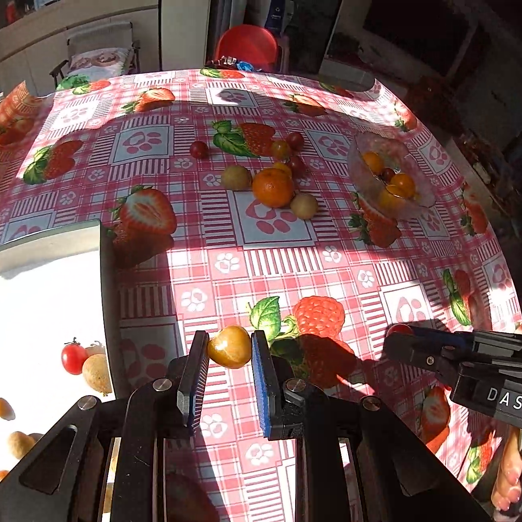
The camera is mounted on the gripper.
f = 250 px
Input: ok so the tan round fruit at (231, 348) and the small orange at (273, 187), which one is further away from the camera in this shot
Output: The small orange.
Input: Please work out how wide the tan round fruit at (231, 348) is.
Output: 2.1 centimeters.
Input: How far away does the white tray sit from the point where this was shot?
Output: 17.3 centimeters.
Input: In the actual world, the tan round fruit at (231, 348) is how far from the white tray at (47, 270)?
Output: 17.4 centimeters.
